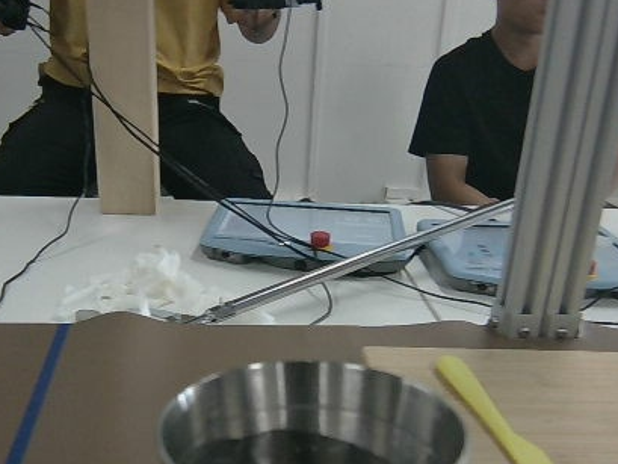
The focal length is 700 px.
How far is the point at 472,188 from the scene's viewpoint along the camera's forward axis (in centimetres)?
171.4

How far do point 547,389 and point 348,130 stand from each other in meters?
2.110

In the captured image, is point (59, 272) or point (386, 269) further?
point (386, 269)

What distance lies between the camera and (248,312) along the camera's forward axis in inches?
32.26

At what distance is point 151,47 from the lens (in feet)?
3.627

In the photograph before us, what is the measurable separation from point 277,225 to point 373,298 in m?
0.219

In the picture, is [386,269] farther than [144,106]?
No

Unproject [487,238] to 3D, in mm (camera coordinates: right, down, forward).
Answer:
(265, 10, 1078)

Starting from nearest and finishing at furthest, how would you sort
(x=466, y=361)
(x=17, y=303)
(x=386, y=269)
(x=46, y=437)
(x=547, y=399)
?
(x=46, y=437) → (x=547, y=399) → (x=466, y=361) → (x=17, y=303) → (x=386, y=269)

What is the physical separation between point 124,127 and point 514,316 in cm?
74.6

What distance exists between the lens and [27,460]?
39.7cm

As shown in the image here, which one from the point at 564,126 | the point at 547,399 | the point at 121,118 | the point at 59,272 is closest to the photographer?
the point at 547,399

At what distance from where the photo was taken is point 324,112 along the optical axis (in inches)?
98.84

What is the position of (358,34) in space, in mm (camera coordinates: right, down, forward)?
(165, -666, 2442)

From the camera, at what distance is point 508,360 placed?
52.8cm

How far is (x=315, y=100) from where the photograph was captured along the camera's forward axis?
2485 millimetres

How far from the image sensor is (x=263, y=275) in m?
0.961

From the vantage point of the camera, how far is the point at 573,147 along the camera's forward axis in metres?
0.556

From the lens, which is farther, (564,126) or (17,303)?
(17,303)

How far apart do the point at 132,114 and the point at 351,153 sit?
1.520 metres

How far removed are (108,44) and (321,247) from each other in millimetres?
465

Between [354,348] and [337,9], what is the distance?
2.018 m

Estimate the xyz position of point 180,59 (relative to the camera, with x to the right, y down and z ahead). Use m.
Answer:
(-0.280, -0.375, 1.539)
